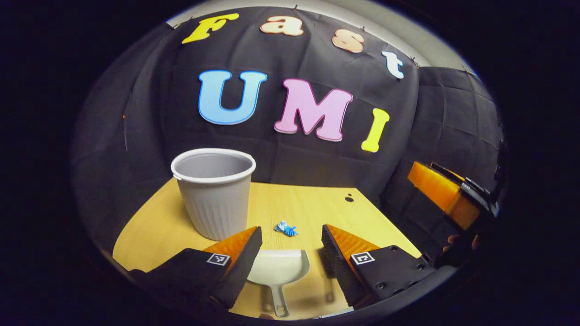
Operator: Camera distance of the surface at 333,234?
Robot: The range from the camera to the surface at 333,234 is 11.2 centimetres.
Operator: Which one is closer to the lens, the surface at 392,249 or the surface at 334,237, in this image?
Robot: Of the surface at 392,249 and the surface at 334,237, the shallower in depth is the surface at 392,249.
Operator: Give me the depth of the surface at 362,162.
Robot: Judging by eye, the surface at 362,162 is 69.8 centimetres from the camera.
